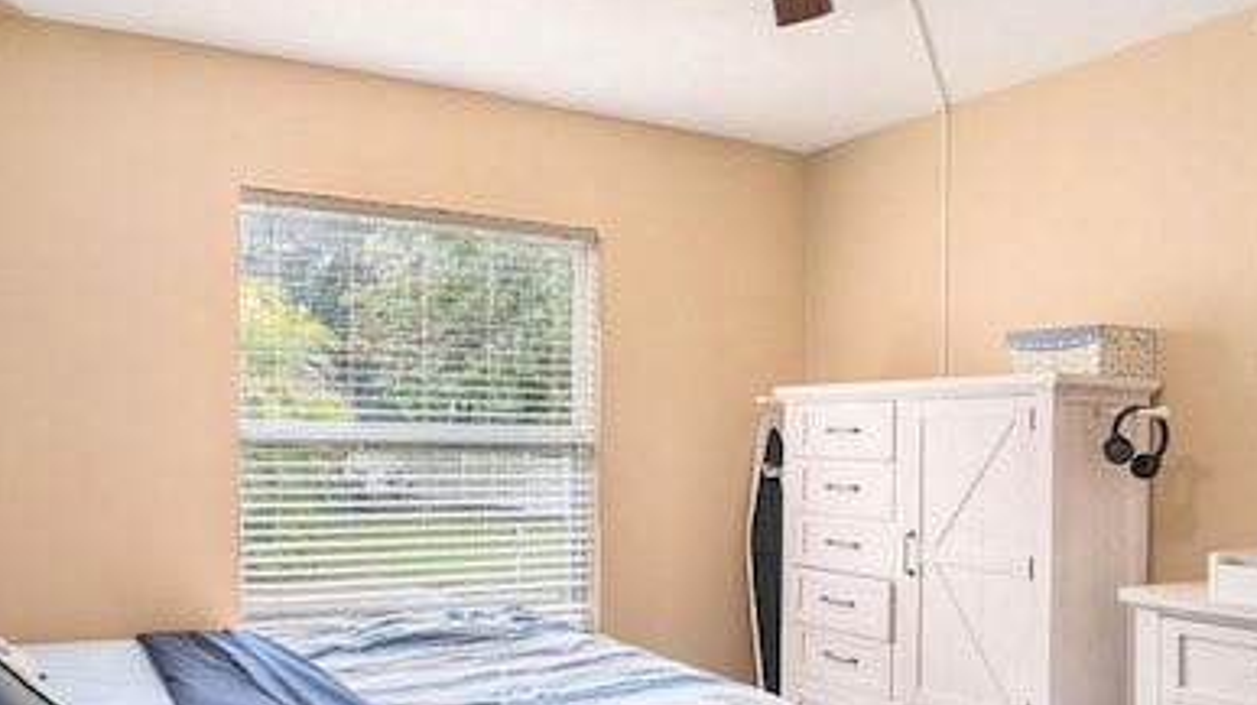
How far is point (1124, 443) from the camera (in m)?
3.178
